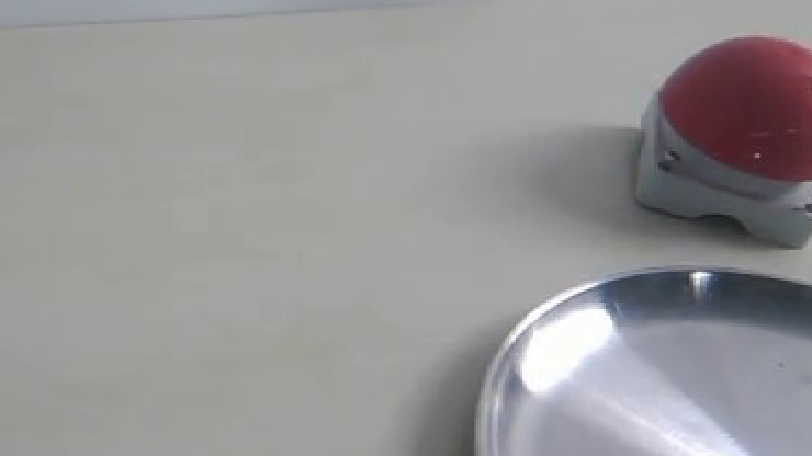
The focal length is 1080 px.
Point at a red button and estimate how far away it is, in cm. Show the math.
Position in the image: (758, 101)
Opposite edges: (743, 169), (775, 39)
Apparent size = sqrt((775 - 743)^2 + (169 - 39)^2) = 134 px
True size ≈ 6.7 cm
Depth = focal length * true size / apparent size = 1080 * 6.7 / 134 = 54.0 cm
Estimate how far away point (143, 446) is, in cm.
38.4
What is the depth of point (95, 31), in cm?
60.0
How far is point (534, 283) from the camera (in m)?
0.483
